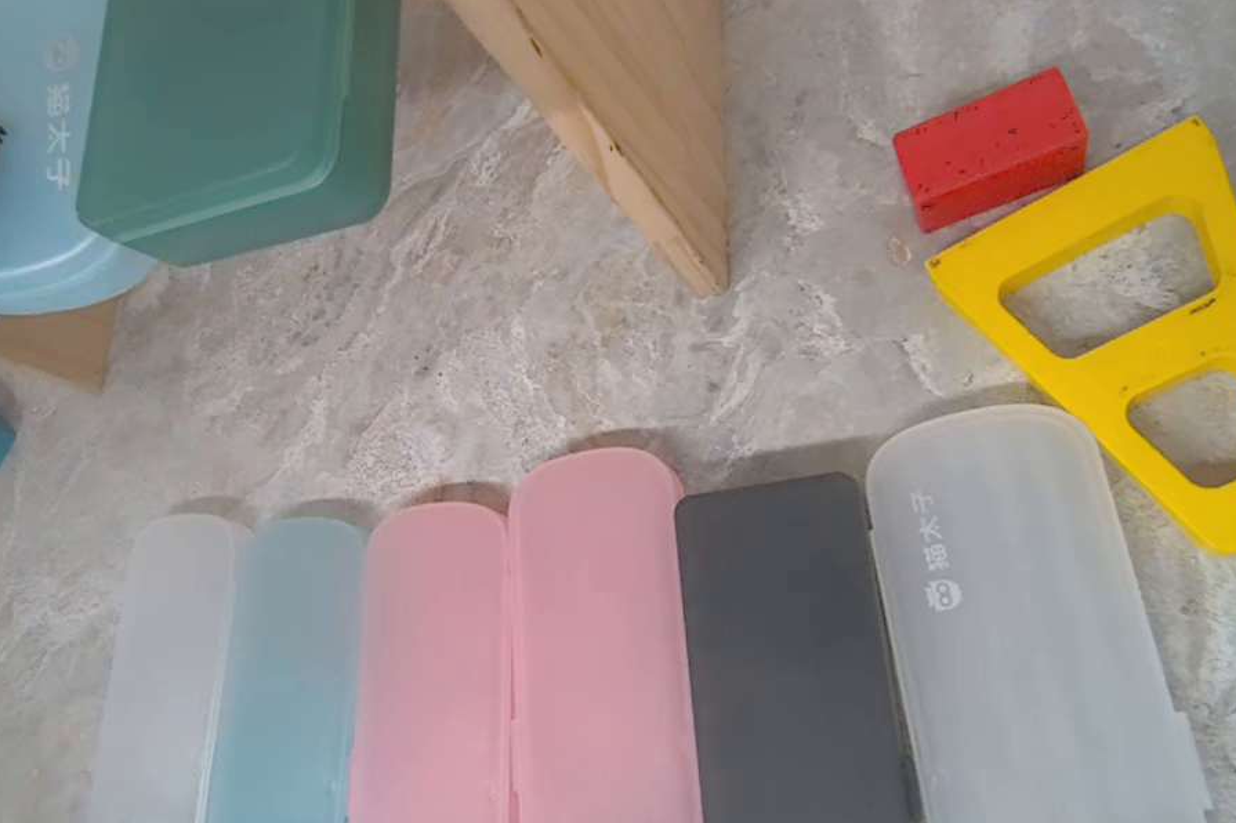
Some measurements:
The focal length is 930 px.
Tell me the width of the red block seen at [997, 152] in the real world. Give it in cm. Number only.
3.7

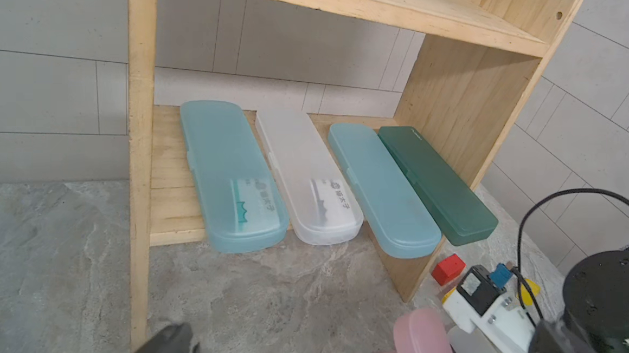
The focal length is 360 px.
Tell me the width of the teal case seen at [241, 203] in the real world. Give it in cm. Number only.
7.0

